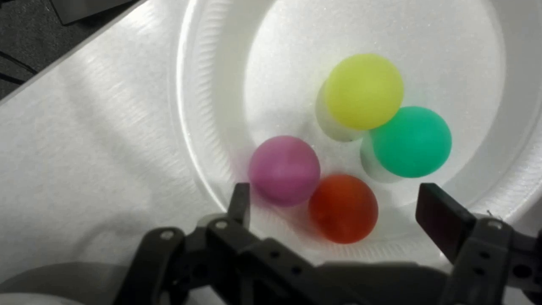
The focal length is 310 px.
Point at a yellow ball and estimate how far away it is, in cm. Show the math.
Pixel: (364, 91)
Opposite edges: (347, 58), (380, 125)
Apparent span = √((380 - 347)² + (125 - 58)²) = 75 px
True span ≈ 3.9 cm
Depth = focal length · true span / apparent span = 310 · 3.9 / 75 = 16.1 cm
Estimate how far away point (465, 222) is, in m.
0.123
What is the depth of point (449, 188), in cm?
20.3
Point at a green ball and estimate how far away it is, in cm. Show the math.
Pixel: (413, 141)
Opposite edges: (382, 166), (443, 120)
Apparent span = √((443 - 382)² + (166 - 120)²) = 76 px
True span ≈ 3.9 cm
Depth = focal length · true span / apparent span = 310 · 3.9 / 76 = 15.9 cm
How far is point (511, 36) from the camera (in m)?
0.175
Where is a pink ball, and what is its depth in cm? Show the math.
Pixel: (284, 171)
Opposite edges: (254, 152), (315, 189)
Apparent span = √((315 - 254)² + (189 - 152)²) = 71 px
True span ≈ 3.8 cm
Depth = focal length · true span / apparent span = 310 · 3.8 / 71 = 16.6 cm
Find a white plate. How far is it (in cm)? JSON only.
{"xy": [292, 80], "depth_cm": 18.1}
